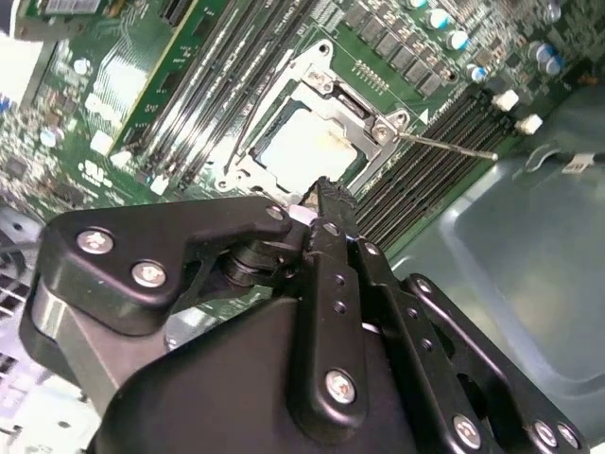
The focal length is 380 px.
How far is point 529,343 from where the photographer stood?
0.149 metres

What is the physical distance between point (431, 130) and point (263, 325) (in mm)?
171

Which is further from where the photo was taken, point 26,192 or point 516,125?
point 26,192

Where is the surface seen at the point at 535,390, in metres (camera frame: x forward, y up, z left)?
(0.092, -0.041, -0.058)

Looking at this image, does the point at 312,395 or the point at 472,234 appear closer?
the point at 312,395

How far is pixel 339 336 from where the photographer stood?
0.242 feet

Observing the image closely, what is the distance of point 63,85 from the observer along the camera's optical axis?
196 mm

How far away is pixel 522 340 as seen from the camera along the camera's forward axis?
0.152m

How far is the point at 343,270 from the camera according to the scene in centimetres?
9.7

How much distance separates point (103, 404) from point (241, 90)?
168mm

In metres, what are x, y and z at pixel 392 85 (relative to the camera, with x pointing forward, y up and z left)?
(0.197, 0.074, -0.049)

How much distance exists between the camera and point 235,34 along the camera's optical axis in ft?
0.600

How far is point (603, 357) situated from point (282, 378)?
123 mm

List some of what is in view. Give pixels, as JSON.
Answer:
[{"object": "thin wire lever", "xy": [449, 146]}]

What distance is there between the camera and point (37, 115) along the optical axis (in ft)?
0.668

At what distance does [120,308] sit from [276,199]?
0.163m

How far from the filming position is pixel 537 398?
89 millimetres
